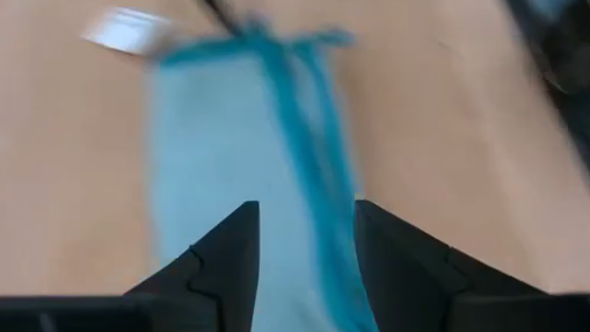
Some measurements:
**Question:** What's the 3D distance point (x=150, y=115) to point (x=488, y=235), in centimeters? Reply in plain English.
**Answer:** Straight line: 19.9 cm.

**Question:** Okay, how far behind point (x=488, y=235) does the small pale tag at (x=126, y=30) sit, in centimeters? Reply in plain English.
**Answer:** Around 6.2 cm, I think.

**Question:** Estimate the true distance between point (x=190, y=45) and the small pale tag at (x=126, y=30). Report lengths in centimeters. Reply in plain English.
**Answer:** It comes to 5.1 cm.

**Question:** Estimate how far from the lens point (x=190, y=45) is. Report lengths in centimeters. Reply in plain English.
**Answer:** 24.7 cm, roughly.

